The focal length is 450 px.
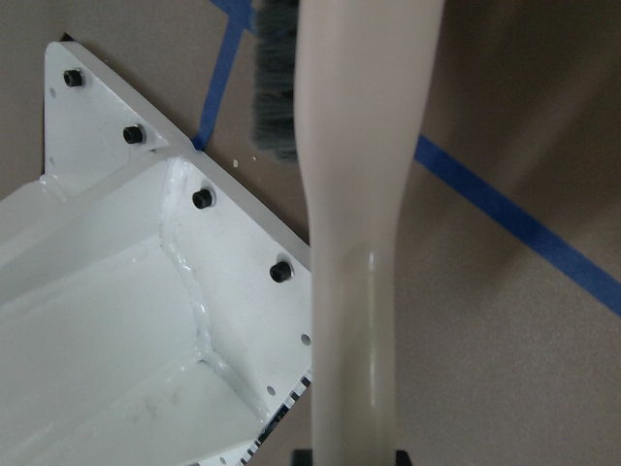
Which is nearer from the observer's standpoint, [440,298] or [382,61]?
[382,61]

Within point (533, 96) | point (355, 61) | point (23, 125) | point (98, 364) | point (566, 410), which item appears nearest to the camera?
point (355, 61)

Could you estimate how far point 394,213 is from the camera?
99 millimetres

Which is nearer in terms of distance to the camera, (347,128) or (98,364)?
(347,128)

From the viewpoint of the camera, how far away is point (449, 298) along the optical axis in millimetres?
197

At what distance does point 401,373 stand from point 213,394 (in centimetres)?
12.9

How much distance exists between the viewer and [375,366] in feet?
0.315

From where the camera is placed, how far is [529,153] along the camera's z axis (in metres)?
0.158

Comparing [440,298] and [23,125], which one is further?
[23,125]

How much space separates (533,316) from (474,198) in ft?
0.174

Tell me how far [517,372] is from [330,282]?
0.135 metres

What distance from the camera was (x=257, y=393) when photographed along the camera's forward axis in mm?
290

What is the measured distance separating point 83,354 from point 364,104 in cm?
22.5

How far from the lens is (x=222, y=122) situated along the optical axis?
9.41 inches

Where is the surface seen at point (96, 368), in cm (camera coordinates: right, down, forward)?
(-12.0, 7.6, 25.0)

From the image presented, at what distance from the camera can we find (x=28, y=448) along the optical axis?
0.223 meters

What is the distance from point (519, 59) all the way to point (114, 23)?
224 mm

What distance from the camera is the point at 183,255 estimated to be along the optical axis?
282mm

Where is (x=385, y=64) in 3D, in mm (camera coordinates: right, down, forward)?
(15, -34, 92)

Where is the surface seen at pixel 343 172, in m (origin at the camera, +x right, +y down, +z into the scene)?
(0.007, -0.013, 0.095)

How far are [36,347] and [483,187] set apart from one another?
22.7 centimetres

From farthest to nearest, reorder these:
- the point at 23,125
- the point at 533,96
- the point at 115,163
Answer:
1. the point at 23,125
2. the point at 115,163
3. the point at 533,96

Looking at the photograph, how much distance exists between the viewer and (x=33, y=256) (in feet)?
0.697
